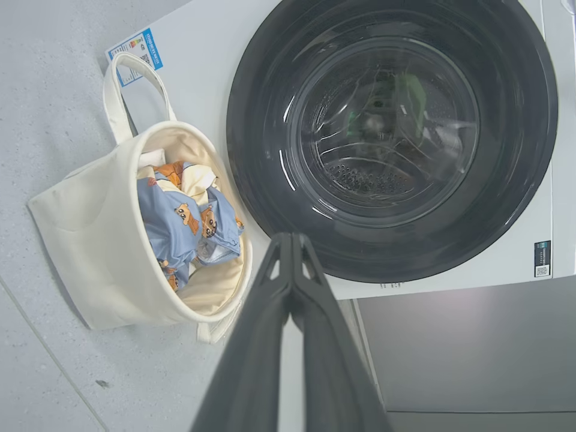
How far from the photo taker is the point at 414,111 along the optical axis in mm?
446

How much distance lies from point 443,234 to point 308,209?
0.23 metres

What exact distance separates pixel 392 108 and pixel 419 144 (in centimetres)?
7.3

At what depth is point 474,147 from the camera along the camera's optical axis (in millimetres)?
421

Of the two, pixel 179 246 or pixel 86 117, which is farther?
pixel 86 117

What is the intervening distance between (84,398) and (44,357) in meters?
0.09

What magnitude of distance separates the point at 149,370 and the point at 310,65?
616 millimetres

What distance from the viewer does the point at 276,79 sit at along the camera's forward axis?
461mm

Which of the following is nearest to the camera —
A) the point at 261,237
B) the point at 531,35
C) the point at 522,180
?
the point at 531,35

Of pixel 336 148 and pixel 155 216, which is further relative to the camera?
pixel 336 148

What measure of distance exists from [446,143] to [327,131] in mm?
191

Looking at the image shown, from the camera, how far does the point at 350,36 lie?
0.43 m

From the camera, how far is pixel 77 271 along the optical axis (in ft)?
1.35

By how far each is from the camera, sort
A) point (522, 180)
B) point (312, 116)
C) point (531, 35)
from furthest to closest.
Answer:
point (312, 116), point (522, 180), point (531, 35)

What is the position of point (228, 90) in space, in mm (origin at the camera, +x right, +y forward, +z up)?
(-102, 504, 215)

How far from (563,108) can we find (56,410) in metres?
0.82

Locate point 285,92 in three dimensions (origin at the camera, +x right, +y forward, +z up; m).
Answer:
(-0.004, 0.477, 0.202)

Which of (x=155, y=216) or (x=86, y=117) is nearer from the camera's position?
(x=155, y=216)

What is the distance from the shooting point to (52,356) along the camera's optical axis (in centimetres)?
42.2

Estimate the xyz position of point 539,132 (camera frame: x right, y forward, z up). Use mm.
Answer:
(335, 367, 112)

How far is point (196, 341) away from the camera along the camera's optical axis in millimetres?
687

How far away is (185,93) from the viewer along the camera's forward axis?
1.740ft

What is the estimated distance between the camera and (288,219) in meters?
0.53
